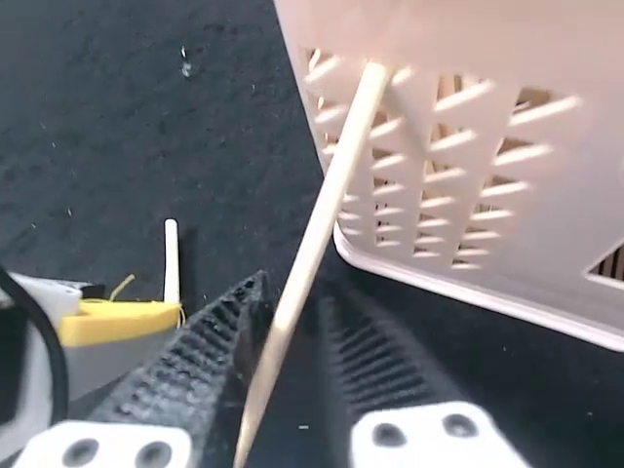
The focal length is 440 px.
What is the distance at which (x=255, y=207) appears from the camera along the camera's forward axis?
0.240m

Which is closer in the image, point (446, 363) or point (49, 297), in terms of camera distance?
point (49, 297)

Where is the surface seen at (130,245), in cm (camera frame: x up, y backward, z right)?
(-1.0, -24.6, -9.8)

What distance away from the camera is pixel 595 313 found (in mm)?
169

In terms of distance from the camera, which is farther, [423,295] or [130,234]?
[130,234]

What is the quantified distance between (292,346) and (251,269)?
45 millimetres

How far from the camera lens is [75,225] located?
25.9cm

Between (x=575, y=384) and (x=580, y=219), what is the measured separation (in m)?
0.098

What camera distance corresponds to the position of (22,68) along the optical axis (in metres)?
0.328

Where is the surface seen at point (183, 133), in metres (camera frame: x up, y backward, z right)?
(0.058, -0.271, -0.075)

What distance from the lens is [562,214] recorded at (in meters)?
0.118

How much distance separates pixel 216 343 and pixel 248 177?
0.517 ft

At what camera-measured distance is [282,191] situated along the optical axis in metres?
0.241

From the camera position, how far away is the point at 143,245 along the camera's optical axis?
0.801 feet

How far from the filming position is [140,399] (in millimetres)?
85

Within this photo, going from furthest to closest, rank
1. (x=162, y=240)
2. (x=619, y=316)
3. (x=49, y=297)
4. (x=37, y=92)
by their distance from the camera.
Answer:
(x=37, y=92)
(x=162, y=240)
(x=619, y=316)
(x=49, y=297)

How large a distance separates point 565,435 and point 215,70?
0.269 m
